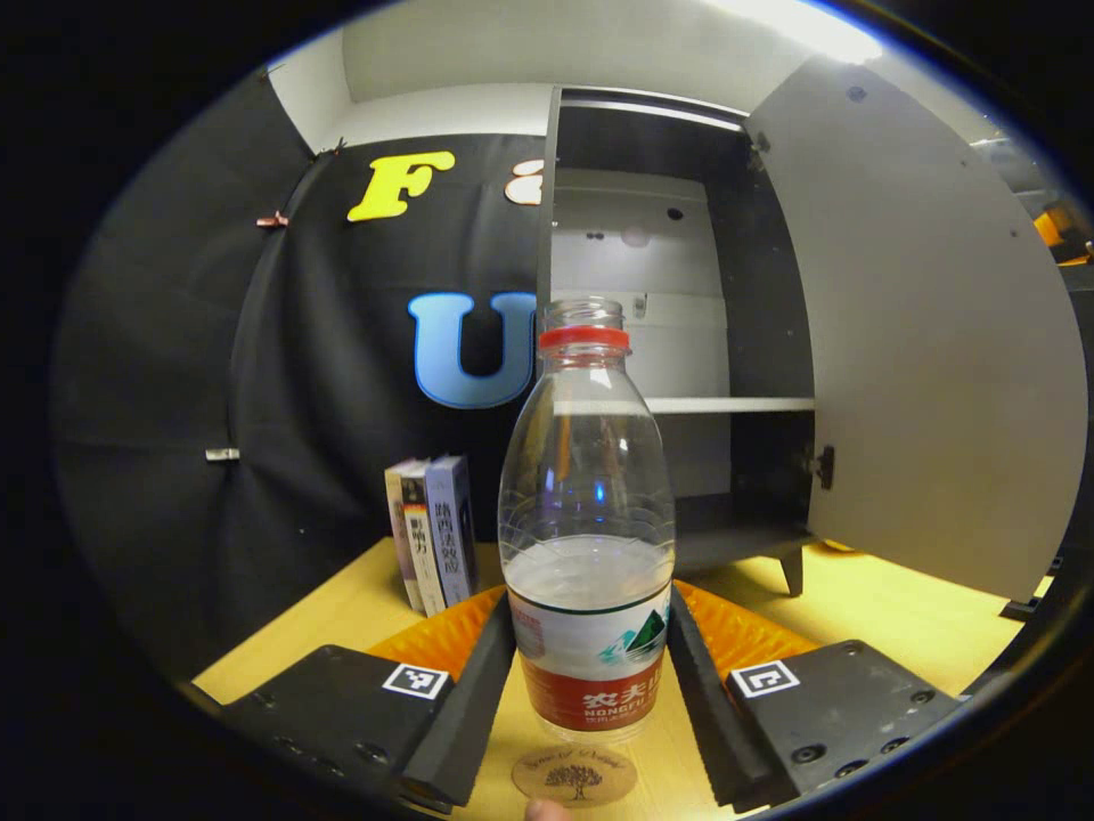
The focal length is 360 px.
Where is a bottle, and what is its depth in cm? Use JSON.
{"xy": [587, 536], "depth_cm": 9.8}
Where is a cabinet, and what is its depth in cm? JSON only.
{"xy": [659, 331], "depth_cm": 66.8}
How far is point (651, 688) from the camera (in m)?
0.10
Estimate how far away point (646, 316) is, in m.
0.66
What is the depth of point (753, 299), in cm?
57.2
